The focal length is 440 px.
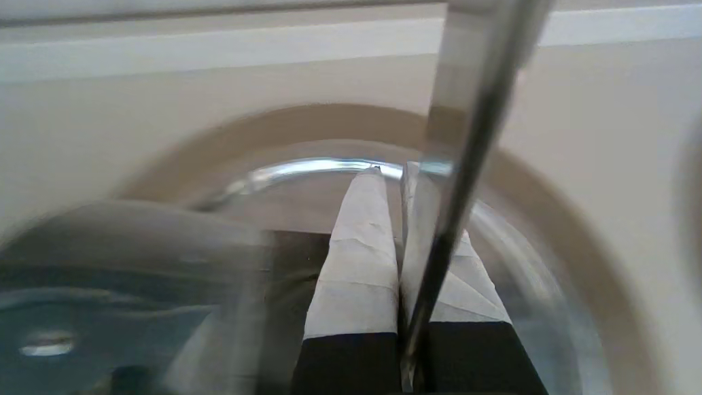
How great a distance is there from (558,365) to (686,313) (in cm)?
8.1

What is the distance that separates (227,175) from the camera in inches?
9.91

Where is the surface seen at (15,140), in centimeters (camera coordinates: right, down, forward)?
(-20.4, -3.5, 26.8)

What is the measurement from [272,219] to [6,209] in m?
0.151

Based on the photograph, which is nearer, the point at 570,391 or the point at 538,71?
the point at 570,391

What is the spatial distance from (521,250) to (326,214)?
0.109 m

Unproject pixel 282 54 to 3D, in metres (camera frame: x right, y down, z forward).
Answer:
(-0.045, -0.094, 0.293)

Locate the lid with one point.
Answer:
(101, 260)

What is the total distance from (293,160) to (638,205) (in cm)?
20.7

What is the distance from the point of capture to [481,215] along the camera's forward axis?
0.813ft

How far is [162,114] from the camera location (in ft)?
0.913

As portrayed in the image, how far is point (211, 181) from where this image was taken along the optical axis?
0.824ft

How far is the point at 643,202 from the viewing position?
0.861 feet

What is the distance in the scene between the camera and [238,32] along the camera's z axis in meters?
0.279

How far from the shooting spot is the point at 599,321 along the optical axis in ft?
0.748

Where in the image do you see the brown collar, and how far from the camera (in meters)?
(571, 228), 0.251 meters

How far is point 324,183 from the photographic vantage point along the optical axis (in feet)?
0.842
